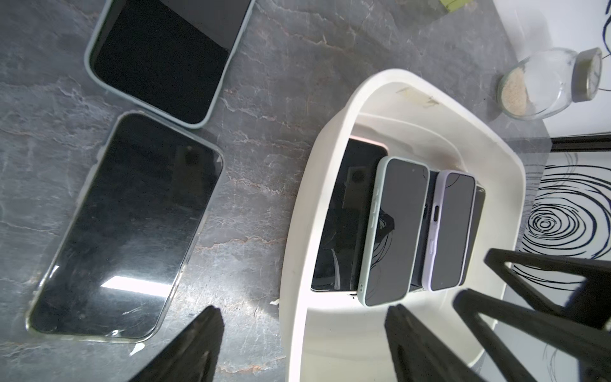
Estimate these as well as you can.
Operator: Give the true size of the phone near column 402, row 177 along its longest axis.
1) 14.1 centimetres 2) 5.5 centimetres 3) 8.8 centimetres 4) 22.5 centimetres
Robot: 1
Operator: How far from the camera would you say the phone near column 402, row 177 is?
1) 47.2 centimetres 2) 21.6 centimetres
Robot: 2
